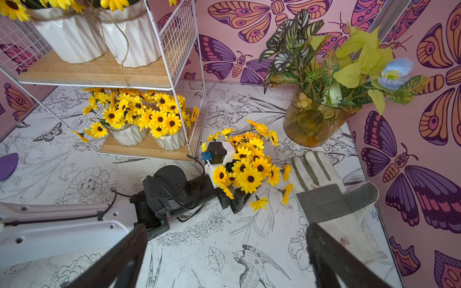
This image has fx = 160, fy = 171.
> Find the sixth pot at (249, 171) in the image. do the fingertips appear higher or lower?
Lower
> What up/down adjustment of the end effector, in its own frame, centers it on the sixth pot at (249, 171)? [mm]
Down: 82 millimeters
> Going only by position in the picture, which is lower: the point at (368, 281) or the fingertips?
The point at (368, 281)
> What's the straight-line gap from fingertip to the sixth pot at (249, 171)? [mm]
About 190 millimeters
